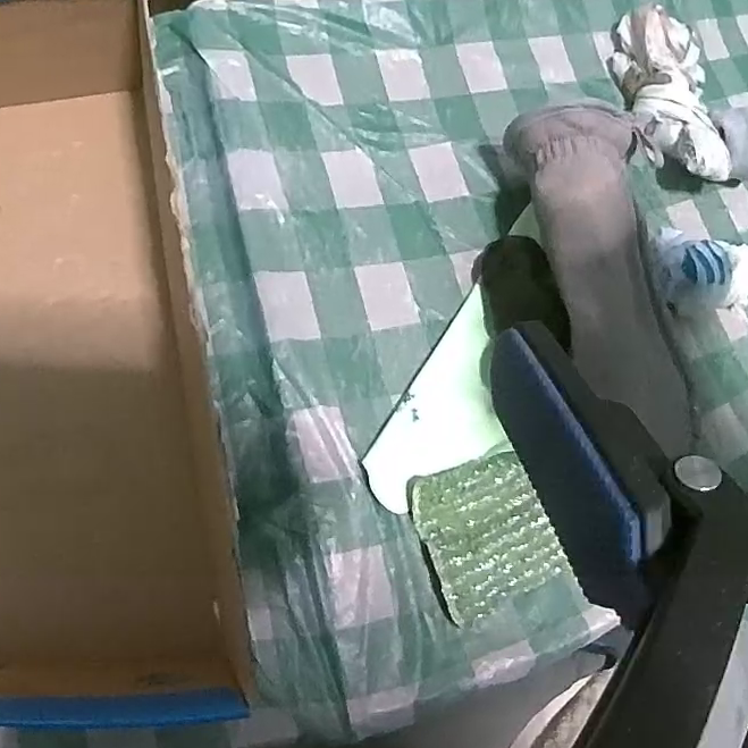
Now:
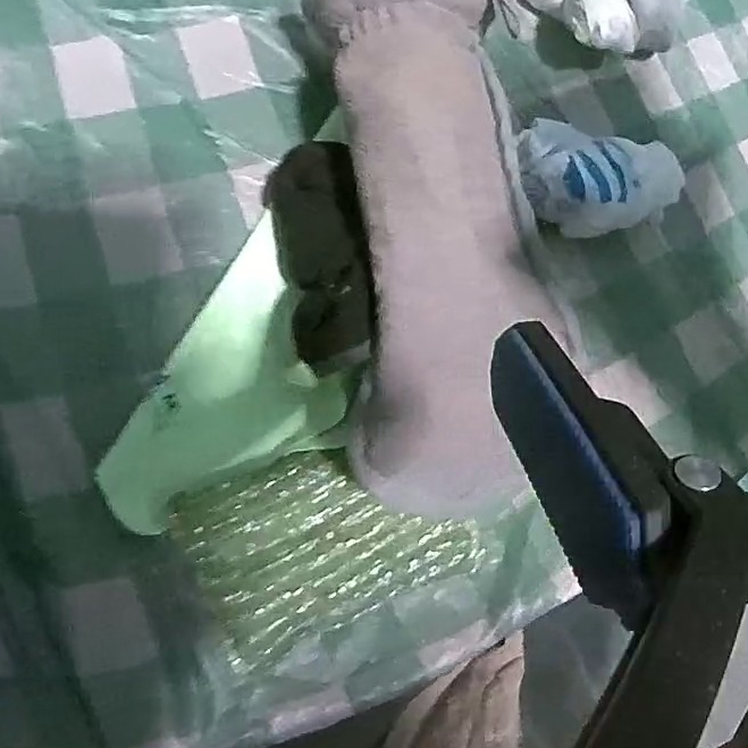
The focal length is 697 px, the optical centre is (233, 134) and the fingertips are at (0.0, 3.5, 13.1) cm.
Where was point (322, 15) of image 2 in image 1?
[523, 143]
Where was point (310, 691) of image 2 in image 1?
[505, 645]
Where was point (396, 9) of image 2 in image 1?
[576, 141]
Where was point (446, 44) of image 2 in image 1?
[609, 167]
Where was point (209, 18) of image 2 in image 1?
[430, 143]
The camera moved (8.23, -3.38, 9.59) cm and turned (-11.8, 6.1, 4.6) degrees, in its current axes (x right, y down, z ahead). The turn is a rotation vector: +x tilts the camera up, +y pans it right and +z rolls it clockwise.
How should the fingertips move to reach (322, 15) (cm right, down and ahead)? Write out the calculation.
Same point in image 1: (523, 143)
Lens distortion: too large to triangulate
Estimated depth ≈ 26.7 cm
Right of the camera = (x - centre x) * depth / focal length = (322 - 233) * 26.7 / 697 = 3.4 cm
Down from the camera = (y - centre y) * depth / focal length = (15 - 134) * 26.7 / 697 = -4.6 cm
From the fingertips = (right, down, depth) - fingertips = (3.4, -4.6, 26.7) - (0.0, 3.5, 13.1) = (3.4, -8.1, 13.6) cm
Between the fingers? no
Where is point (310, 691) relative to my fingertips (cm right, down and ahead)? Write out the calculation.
Same point in image 1: (505, 645)
Lens distortion: noticeable, but triangulation still works here
With the camera's turn undone = (505, 645) rotated by (11.8, -6.1, -4.6) degrees = (427, 422)
Parallax in y = 422 - 691 = -269 px
Pixels from centre = 422 - 134 = 288 px
Depth = (focal length * move down - pixels from centre * move ahead) / parallax = (697 * (-3.38) - 288 * 9.59) / (-269) = (-2355.86 - 2761.92) / (-269) = -5117.78 / (-269) = 19.0 cm
Right of the camera ≈ 2.8 cm
Down from the camera ≈ 20.0 cm
From the fingertips = (right, down, depth) - fingertips = (2.8, 20.0, 19.0) - (0.0, 3.5, 13.1) = (2.8, 16.5, 5.9) cm
Between the fingers? no
